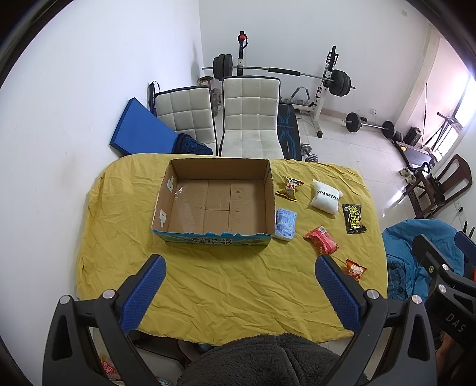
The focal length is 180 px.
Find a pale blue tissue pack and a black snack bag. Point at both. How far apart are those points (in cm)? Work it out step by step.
Pale blue tissue pack: pixel (285, 223), depth ≈ 53.5 cm
Black snack bag: pixel (353, 218), depth ≈ 55.9 cm
Offset in the image plane ≈ 27.0 cm
Depth offset = 55.9 − 53.5 = 2.4 cm
Straight-line distance = √(offset in the image plane² + depth offset²) = √(27.0² + 2.4²) = 27.1 cm
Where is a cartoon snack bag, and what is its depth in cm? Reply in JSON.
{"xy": [289, 187], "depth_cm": 59.0}
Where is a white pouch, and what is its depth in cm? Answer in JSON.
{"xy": [325, 196], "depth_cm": 56.3}
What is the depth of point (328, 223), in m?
0.559
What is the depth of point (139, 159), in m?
0.695
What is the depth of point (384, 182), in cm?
156.7
